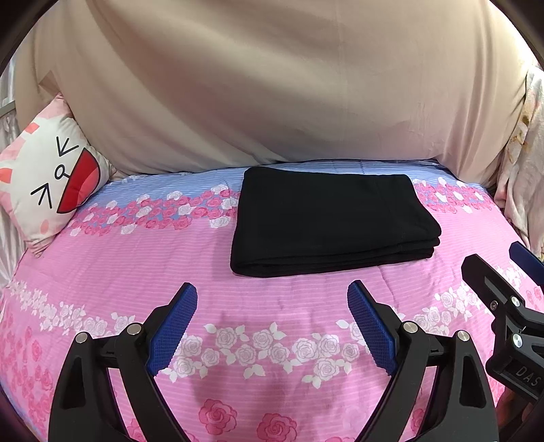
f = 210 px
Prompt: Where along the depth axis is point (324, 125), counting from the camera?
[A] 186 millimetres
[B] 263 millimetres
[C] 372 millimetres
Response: C

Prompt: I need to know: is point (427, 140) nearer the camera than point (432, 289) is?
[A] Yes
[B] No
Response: B

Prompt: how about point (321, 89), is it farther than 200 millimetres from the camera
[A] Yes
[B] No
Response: A

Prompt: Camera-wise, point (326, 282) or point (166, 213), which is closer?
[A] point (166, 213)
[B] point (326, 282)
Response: B

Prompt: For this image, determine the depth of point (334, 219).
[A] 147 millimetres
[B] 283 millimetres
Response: B

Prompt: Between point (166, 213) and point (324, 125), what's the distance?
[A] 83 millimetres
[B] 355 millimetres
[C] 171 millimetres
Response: B

